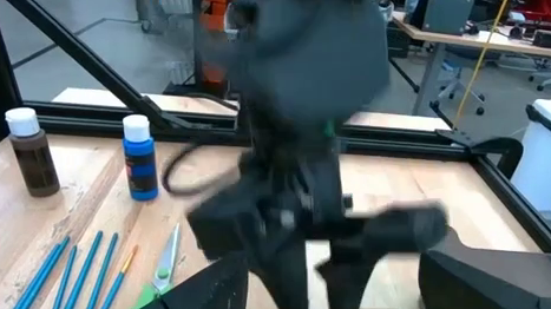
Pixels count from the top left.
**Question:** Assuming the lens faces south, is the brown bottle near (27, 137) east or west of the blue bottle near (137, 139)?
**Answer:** east

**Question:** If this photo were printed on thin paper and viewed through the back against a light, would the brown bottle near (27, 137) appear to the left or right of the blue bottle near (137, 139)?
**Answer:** right

